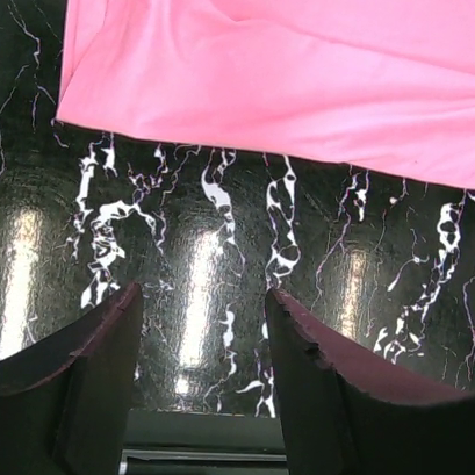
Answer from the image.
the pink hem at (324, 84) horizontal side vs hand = right
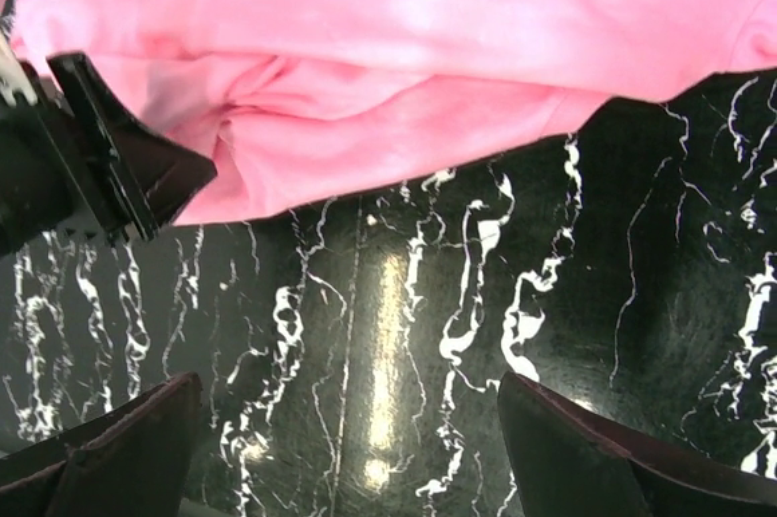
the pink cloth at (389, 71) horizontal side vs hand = right
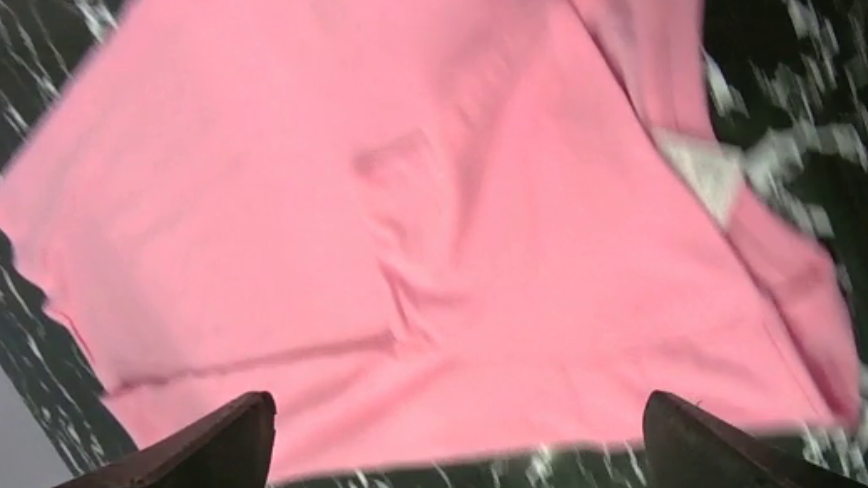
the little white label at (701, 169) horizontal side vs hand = right
